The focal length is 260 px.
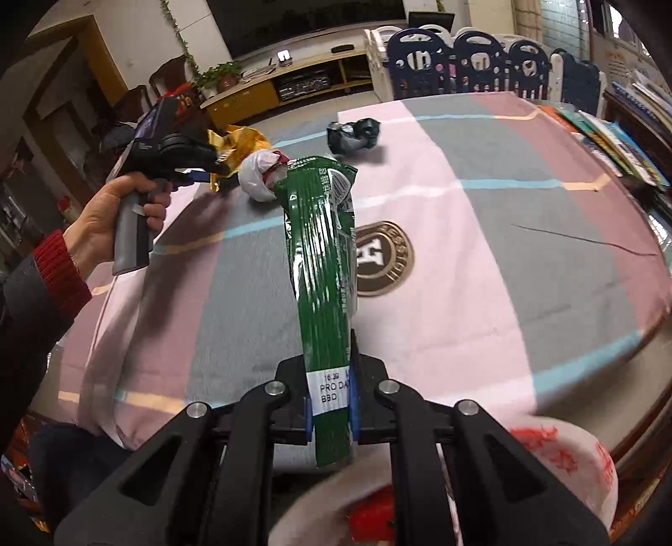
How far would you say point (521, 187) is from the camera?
22.8 cm

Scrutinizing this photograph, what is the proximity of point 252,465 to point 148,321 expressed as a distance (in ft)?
0.961

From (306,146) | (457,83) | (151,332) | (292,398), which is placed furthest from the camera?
(457,83)

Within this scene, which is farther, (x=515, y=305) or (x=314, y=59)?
(x=314, y=59)

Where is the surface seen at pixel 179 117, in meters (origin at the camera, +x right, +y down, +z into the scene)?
(-1.351, -1.369, 1.679)

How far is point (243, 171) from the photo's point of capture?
285 mm

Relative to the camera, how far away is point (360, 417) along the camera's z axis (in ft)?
0.229

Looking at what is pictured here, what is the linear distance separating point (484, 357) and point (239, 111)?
2.374 meters

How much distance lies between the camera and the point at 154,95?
1743 millimetres

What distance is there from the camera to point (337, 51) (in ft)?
5.373

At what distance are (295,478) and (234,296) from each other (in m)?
0.173

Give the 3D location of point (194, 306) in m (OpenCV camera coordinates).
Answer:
(-0.148, 0.036, 0.246)

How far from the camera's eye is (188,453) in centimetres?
4.7

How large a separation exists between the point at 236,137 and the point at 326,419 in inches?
15.49

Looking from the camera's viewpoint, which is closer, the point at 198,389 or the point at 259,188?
the point at 198,389

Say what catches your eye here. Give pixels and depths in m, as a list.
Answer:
- checked tablecloth (504, 251): 0.193 m
- long green wrapper (319, 243): 0.092 m
- crumpled black bag (352, 132): 0.299 m
- crumpled white plastic bag (261, 176): 0.279 m

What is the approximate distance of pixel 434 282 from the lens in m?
0.196

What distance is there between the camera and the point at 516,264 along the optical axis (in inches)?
7.19
